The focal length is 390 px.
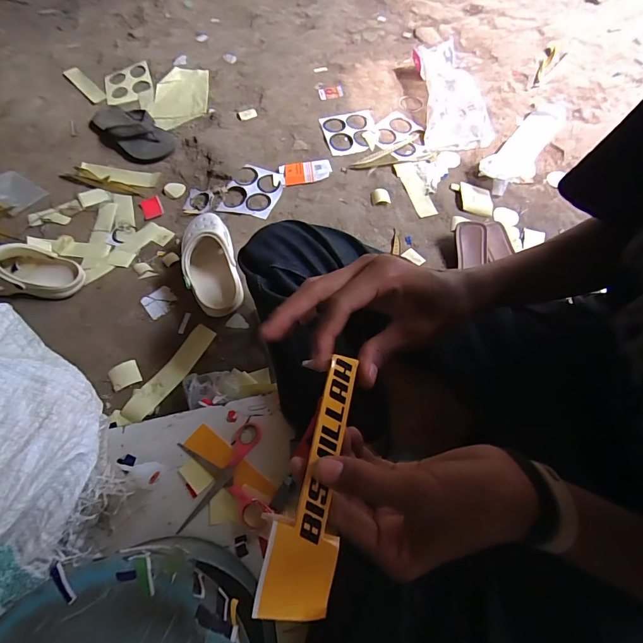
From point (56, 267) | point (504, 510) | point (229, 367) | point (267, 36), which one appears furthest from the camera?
point (267, 36)

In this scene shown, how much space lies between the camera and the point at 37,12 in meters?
1.289

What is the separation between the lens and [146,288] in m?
0.781

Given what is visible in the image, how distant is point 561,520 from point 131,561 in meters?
0.326

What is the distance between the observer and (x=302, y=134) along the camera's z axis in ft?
3.114

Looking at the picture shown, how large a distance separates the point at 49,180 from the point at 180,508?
0.891 metres

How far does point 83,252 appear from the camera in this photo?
850 millimetres

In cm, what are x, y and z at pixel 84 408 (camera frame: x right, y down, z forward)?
(-29.2, 10.8, 47.5)

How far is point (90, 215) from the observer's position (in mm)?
895

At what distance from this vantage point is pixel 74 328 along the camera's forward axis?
73.0 cm

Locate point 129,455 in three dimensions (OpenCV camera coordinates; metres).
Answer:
(-0.254, 0.176, 0.509)

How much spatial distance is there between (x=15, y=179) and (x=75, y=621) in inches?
40.11

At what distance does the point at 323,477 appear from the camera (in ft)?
0.762

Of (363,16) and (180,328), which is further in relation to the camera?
(363,16)

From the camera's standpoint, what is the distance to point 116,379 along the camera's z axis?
0.672m

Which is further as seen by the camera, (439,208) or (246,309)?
(439,208)

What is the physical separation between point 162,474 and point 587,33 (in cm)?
155.0

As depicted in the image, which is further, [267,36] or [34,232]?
[267,36]

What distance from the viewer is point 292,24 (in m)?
1.168

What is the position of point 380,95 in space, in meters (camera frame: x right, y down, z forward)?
(0.156, -0.599, 1.021)

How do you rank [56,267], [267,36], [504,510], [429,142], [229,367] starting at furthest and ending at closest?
1. [267,36]
2. [429,142]
3. [56,267]
4. [229,367]
5. [504,510]

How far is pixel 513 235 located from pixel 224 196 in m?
0.641

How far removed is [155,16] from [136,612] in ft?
5.145
